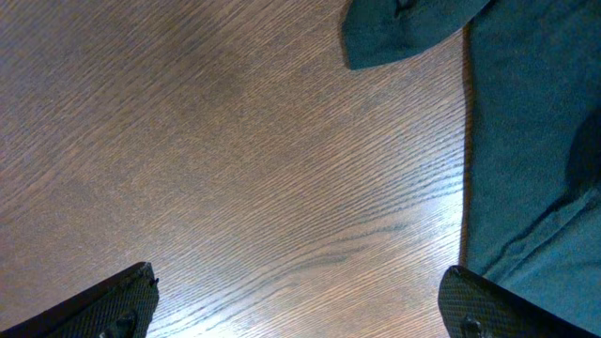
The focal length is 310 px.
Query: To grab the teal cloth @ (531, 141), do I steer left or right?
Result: right
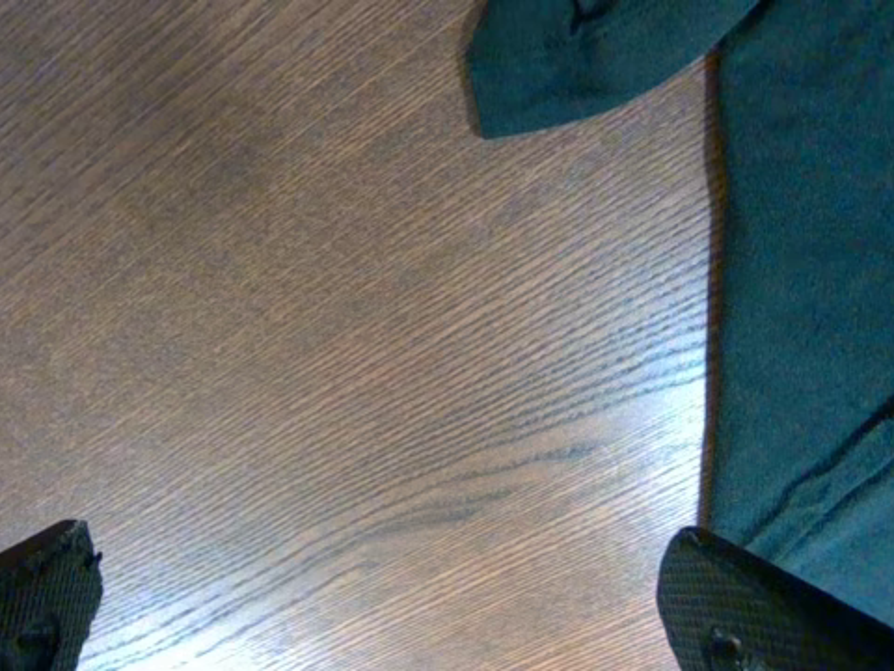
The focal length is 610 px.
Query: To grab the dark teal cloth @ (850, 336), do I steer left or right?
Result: right
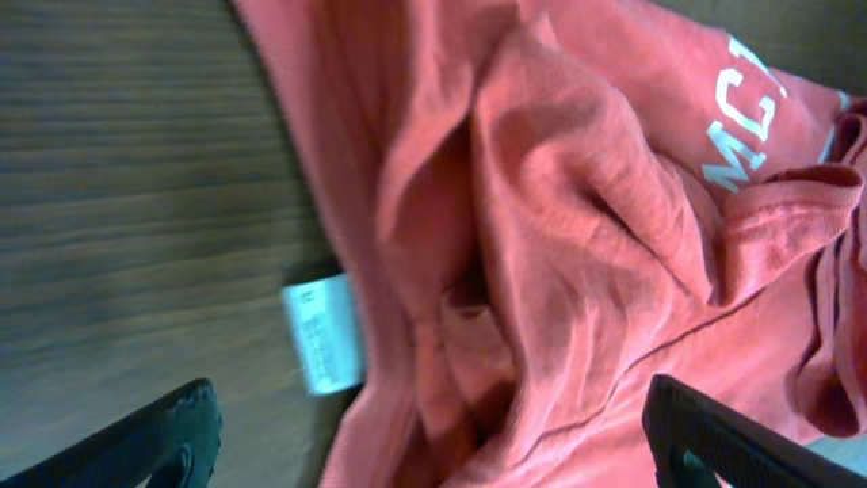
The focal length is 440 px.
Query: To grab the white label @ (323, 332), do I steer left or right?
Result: left
